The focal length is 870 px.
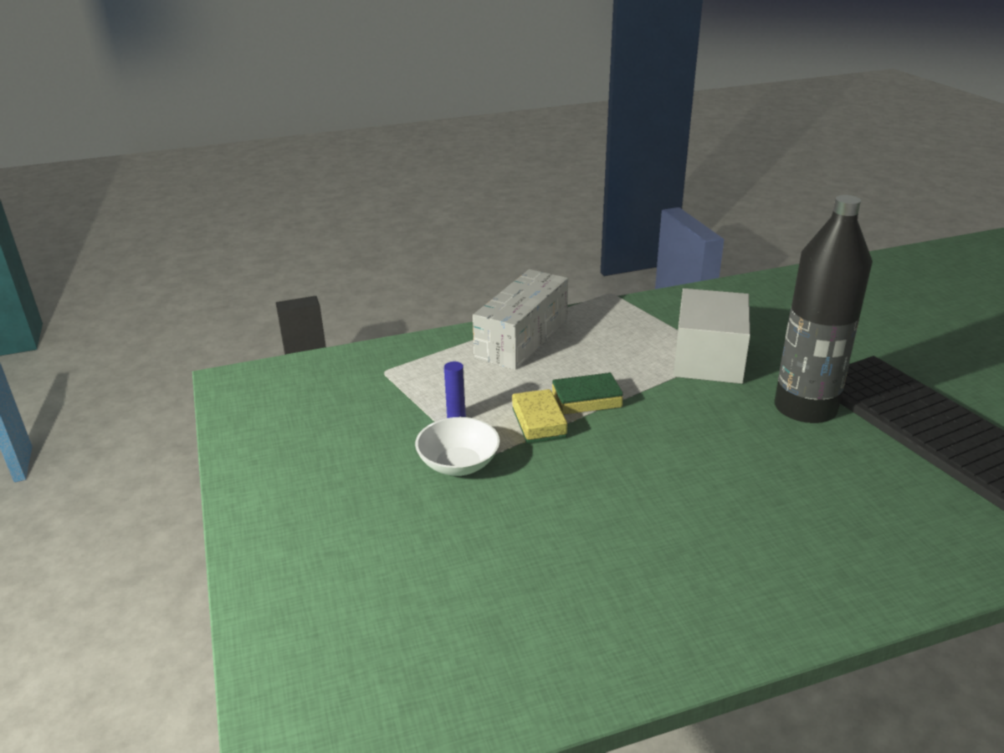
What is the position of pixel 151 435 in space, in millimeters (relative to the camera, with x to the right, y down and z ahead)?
(-1104, 186, 2736)

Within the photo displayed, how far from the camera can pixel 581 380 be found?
1.267m

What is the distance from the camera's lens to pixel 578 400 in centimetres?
122.7

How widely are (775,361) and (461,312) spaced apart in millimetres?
2137

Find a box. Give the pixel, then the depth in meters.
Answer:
(712,335), 1.266 meters

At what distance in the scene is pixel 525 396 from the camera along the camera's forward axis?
4.031 ft

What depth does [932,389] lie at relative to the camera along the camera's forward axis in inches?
49.33

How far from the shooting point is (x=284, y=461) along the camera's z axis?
115.8 centimetres

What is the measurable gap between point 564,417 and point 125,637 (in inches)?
55.72

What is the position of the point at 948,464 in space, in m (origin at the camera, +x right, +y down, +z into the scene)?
(0.569, 0.113, 1.107)

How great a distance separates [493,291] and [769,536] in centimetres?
260.4

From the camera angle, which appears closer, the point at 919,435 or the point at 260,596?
the point at 260,596

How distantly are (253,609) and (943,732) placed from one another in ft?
5.058

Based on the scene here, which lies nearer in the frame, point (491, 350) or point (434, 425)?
point (434, 425)

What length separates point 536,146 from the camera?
16.860ft

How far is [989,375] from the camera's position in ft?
4.292

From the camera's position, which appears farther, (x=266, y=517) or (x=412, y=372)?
(x=412, y=372)

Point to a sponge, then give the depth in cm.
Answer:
(587, 393), 123.7 cm

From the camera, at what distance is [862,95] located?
19.590 ft
